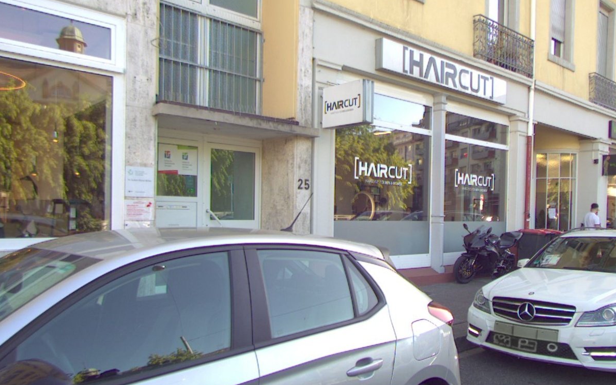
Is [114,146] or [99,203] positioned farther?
[99,203]

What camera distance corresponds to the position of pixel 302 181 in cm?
777

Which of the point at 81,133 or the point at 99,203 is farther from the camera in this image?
the point at 81,133

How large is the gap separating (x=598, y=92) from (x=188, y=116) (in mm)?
12762

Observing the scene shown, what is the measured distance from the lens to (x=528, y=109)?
39.6ft

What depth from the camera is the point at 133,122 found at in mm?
6194

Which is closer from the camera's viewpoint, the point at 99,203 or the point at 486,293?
the point at 486,293

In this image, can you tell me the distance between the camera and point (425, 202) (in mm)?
10299

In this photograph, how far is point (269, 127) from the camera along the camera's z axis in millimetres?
7381

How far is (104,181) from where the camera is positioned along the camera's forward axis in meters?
6.52

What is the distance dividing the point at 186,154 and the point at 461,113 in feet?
24.5

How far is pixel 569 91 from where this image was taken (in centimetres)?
1323

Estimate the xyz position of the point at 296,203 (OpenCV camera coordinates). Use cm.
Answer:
(-17, 17, 771)

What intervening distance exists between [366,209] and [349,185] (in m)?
1.51

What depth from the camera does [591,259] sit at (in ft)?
22.0

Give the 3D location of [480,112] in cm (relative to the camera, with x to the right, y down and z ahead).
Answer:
(379, -169, 1126)

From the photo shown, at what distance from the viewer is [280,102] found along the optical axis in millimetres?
8012

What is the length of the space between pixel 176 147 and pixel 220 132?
0.75 metres

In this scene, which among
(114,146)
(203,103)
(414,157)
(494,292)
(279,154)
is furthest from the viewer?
(414,157)

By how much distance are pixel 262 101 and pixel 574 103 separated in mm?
9586

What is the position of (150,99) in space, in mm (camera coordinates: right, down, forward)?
(-1911, -1072, 6326)

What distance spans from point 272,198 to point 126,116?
2.72 m

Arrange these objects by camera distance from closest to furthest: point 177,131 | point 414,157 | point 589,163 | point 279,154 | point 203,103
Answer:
point 203,103, point 177,131, point 279,154, point 414,157, point 589,163
